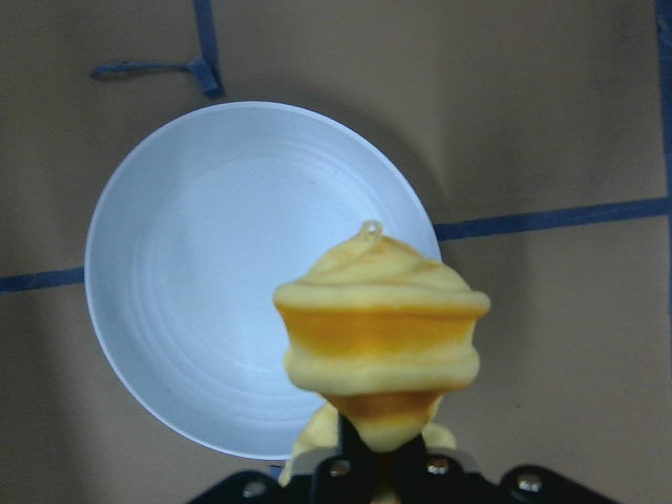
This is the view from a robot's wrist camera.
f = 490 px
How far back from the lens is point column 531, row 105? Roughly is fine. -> roughly 26 centimetres
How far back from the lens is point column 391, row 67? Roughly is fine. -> roughly 27 centimetres
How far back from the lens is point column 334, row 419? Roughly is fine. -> roughly 15 centimetres
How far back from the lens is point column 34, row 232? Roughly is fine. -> roughly 30 centimetres
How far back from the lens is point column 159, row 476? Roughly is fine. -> roughly 32 centimetres
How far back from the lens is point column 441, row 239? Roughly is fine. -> roughly 28 centimetres
